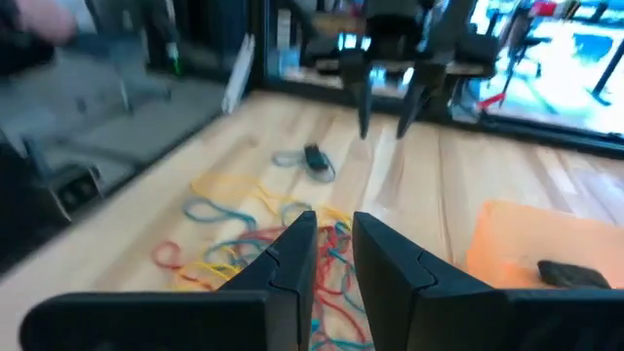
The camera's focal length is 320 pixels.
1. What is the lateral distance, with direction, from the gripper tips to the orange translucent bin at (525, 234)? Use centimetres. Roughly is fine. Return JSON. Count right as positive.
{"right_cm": 20}
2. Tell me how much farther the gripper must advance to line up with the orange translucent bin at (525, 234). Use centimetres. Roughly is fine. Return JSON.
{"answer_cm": 17}
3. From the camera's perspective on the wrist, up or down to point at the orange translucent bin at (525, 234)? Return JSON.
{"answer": "down"}
